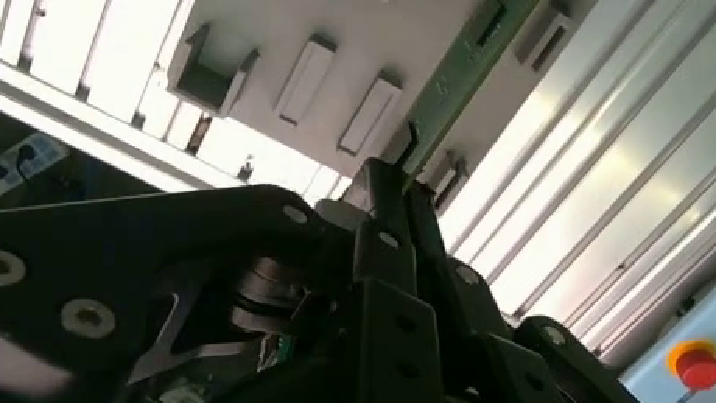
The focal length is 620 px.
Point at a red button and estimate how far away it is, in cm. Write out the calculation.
Position in the image: (699, 369)
Edge pixels: (691, 352), (709, 388)
Apparent size = √((709 - 691)² + (388 - 352)²) = 40 px
Real size ≈ 2.9 cm
Distance = focal length · real size / apparent size = 620 · 2.9 / 40 = 45.0 cm
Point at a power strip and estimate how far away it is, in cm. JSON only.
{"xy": [49, 151], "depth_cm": 133.9}
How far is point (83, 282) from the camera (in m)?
0.077
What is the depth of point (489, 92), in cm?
38.9
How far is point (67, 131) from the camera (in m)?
0.422
